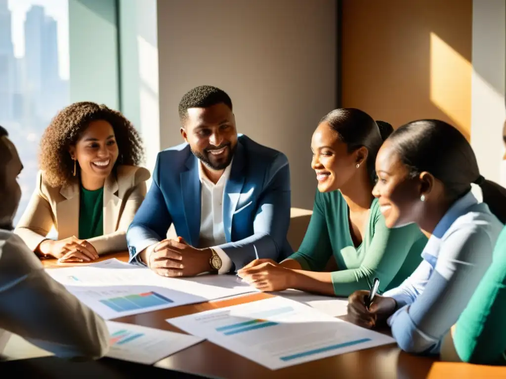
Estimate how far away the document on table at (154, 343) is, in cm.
109.8
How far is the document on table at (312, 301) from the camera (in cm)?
138.5
